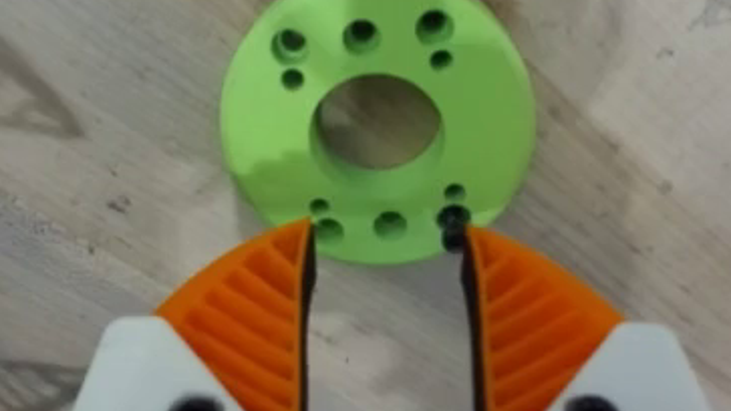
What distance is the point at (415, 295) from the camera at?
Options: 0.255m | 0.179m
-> 0.255m
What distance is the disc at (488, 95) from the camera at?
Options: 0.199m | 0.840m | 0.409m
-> 0.199m
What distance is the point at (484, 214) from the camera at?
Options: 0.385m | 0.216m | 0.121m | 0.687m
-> 0.216m
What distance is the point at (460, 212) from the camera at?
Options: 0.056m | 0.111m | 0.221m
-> 0.221m
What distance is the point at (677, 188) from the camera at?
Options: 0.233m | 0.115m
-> 0.233m
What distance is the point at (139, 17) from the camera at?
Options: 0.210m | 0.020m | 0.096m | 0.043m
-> 0.210m
